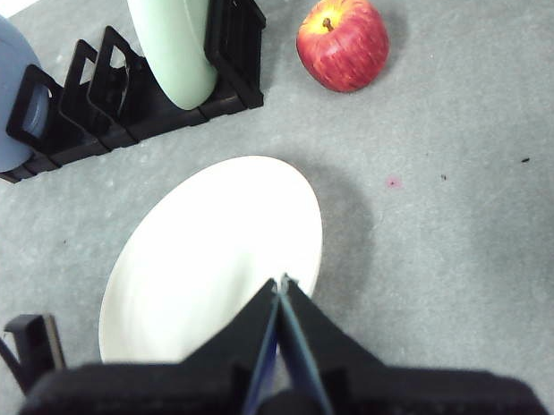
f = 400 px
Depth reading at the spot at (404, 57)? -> 35 cm
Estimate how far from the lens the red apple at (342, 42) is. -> 31 cm
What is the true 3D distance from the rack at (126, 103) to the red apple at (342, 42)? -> 28 cm
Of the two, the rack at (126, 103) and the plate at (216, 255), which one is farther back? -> the rack
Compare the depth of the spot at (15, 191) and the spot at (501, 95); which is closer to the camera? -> the spot at (501, 95)
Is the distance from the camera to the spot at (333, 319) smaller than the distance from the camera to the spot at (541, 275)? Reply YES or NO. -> NO
